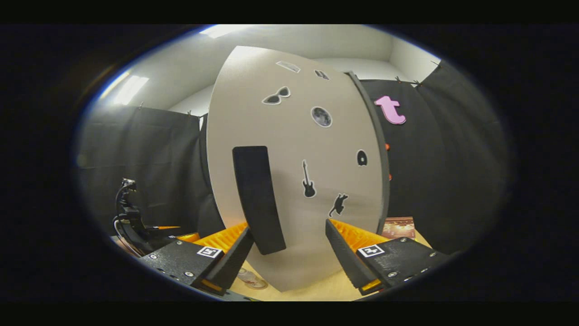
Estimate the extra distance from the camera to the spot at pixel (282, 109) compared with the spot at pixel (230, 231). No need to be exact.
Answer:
7 centimeters
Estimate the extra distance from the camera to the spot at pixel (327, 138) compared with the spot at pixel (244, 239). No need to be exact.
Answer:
11 centimeters
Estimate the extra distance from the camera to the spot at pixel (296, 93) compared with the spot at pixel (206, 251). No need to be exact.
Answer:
13 centimeters
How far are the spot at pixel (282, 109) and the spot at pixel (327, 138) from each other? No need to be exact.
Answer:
8 centimeters
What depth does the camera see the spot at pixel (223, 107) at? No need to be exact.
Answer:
13 centimeters
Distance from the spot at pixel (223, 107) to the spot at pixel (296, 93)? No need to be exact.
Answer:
11 centimeters
